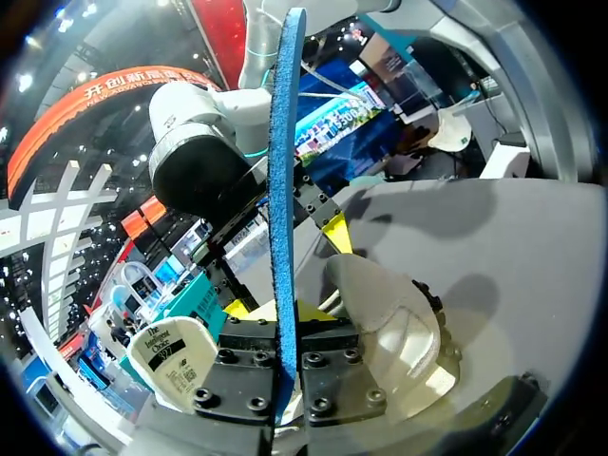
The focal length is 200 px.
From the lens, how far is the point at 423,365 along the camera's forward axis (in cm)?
7.3

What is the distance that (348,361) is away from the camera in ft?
0.202

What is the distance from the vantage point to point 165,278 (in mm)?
4941

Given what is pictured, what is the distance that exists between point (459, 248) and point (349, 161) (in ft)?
7.759

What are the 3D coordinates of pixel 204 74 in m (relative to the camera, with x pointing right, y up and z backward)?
(-2.498, 4.169, -3.931)

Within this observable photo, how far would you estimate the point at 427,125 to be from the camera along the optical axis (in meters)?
2.817

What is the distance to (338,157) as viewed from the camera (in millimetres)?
2310

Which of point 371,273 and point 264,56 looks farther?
point 264,56

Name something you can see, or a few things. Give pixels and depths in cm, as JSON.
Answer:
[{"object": "shoe", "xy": [385, 309], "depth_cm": 8.2}]

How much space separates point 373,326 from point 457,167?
2205mm

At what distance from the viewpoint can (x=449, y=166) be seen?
169.5cm

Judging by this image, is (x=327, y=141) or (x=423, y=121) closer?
(x=327, y=141)

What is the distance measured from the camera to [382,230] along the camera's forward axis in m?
0.351

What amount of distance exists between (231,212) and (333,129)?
237.6 cm

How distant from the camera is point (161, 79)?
2716mm

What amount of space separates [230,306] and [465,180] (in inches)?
15.22

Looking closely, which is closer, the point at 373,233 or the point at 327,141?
the point at 373,233

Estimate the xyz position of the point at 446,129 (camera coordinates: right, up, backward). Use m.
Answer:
(1.381, 0.883, -1.289)
